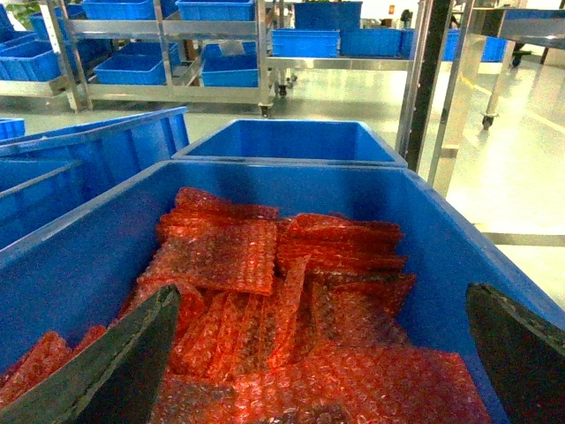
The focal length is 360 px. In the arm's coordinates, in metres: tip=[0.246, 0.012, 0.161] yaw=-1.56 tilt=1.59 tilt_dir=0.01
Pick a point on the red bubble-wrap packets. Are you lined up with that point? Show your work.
Red bubble-wrap packets: at (291, 292)
Where the gripper would land, going straight down: below the picture
Error right in the picture ≈ -0.006 m
Error up in the picture ≈ 0.180 m
Picture right, in the arm's axes = (cos(yaw), sin(yaw)) = (cos(-1.56), sin(-1.56)) = (0.011, -1.000)
Picture up, in the arm's axes = (-sin(yaw), cos(yaw)) = (1.000, 0.011)
Move = error right · picture right + error up · picture up = -0.006 · (0.011, -1.000) + 0.180 · (1.000, 0.011) = (0.180, 0.008) m
Target = tip + move = (0.246, 0.012) + (0.180, 0.008) = (0.426, 0.020) m
Length of the move = √(0.180² + 0.008²) = 0.180 m
Lined up (within 0.02 m)? 0.180 ≥ 0.02, so no
